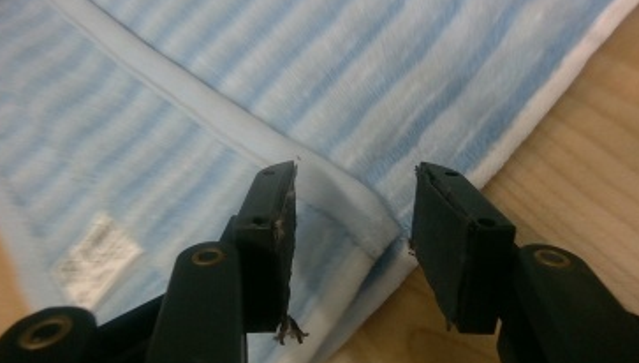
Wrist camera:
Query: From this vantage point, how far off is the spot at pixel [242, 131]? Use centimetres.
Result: Looking through the camera, the spot at pixel [242, 131] is about 14.9 cm away.
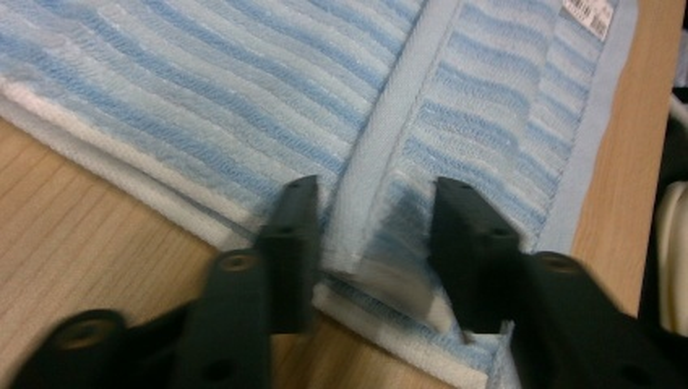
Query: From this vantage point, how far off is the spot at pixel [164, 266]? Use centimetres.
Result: Looking through the camera, the spot at pixel [164, 266] is about 11.0 cm away.
